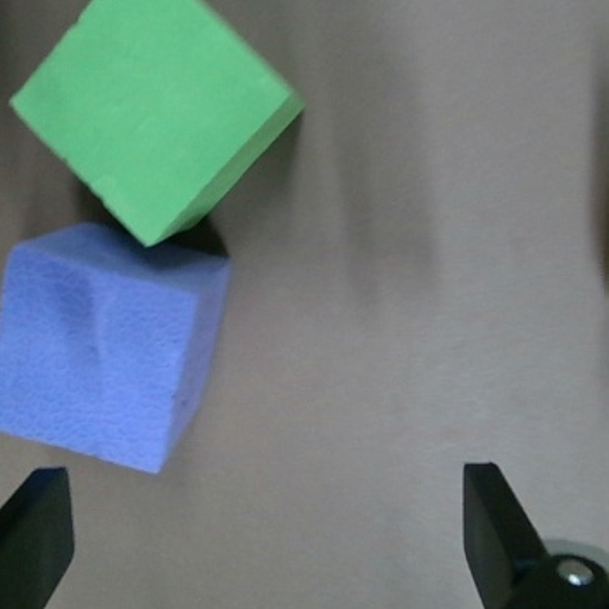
Operator: How should the jaws travel relative to themselves to get to the purple block located at (111, 352)? I need it in inches.
Robot: 1.9 inches left, 0.8 inches up, 1.3 inches forward.
Operator: To line the hand up with the green block located at (157, 109), how far left or right, and how far up or down? I need it in inches.
Robot: 1.3 inches left, 3.6 inches up.
Operator: tcp to the green block located at (157, 109) along the approach axis, how far
I need it in inches.
Robot: Around 1.2 inches.
